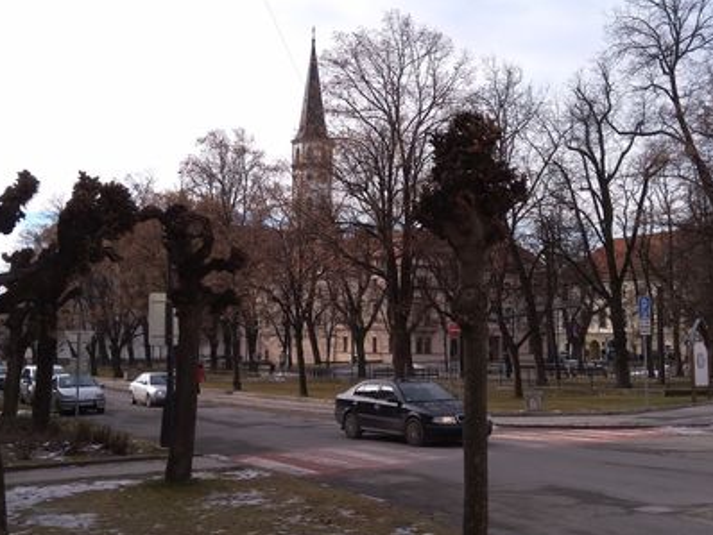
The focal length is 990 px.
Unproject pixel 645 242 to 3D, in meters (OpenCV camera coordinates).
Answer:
(17.27, -1.50, 59.17)

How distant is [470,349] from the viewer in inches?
254

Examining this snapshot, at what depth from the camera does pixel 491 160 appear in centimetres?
661

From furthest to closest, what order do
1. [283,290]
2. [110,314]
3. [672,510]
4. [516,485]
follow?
[110,314]
[283,290]
[516,485]
[672,510]

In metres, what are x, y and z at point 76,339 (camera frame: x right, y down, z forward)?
(-9.34, 2.39, 33.24)

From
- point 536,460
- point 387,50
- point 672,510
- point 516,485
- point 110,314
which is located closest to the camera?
point 672,510

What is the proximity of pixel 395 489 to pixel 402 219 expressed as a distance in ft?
84.6

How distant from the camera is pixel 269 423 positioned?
99.2 feet

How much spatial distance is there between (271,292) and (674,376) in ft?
114

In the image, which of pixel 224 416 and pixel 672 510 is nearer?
pixel 672 510

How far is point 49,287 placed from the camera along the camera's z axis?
9396 mm

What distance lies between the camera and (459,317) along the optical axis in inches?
256

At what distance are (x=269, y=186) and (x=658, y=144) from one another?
20.0 metres

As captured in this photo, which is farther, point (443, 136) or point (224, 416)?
point (224, 416)

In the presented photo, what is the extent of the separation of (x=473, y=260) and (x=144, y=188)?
60.3 metres

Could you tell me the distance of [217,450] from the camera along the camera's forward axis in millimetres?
21717

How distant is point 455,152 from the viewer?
6.61 meters

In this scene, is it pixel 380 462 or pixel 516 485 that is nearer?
pixel 516 485

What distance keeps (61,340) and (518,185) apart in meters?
33.9

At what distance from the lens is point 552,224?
52317mm

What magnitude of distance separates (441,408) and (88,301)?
4875cm

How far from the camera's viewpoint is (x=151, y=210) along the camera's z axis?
12708mm

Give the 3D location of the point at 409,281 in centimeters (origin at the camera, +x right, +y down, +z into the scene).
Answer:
(227, 62, 4275)
